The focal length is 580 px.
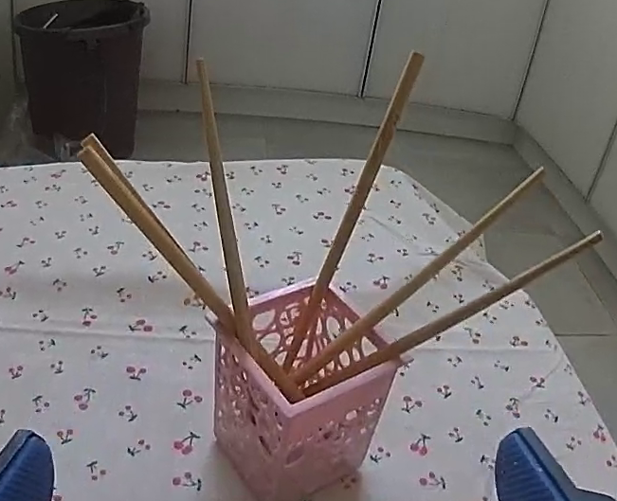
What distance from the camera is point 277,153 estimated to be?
1232mm

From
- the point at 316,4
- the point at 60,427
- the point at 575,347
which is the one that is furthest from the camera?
the point at 316,4

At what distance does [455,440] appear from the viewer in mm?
372

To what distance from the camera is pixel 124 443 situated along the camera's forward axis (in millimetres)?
333

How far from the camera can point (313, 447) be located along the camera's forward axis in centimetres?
29.0

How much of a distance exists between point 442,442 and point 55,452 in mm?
250

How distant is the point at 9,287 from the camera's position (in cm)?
42.3

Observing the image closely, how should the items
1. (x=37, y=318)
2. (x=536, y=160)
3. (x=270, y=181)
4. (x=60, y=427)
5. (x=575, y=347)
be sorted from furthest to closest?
(x=536, y=160) → (x=575, y=347) → (x=270, y=181) → (x=37, y=318) → (x=60, y=427)

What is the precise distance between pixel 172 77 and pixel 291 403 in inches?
44.44

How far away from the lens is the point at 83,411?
0.345 metres

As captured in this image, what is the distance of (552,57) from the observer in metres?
1.218

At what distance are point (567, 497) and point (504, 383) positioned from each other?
1.166 feet

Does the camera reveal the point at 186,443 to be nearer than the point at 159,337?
Yes

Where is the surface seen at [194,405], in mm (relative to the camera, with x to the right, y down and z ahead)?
(-73, 101, 365)

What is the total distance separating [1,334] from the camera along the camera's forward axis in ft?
1.256

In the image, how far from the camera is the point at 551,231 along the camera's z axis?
1.157 meters

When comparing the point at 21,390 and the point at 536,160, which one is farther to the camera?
the point at 536,160

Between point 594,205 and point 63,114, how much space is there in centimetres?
103.3

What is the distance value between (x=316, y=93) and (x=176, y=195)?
84.4 cm

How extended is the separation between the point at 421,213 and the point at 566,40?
0.853 metres

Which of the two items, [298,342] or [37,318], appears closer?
[298,342]

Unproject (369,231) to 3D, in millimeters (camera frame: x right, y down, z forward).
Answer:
(57, -18, 550)

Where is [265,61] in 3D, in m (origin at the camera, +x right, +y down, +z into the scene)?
(-0.091, -0.423, 1.255)
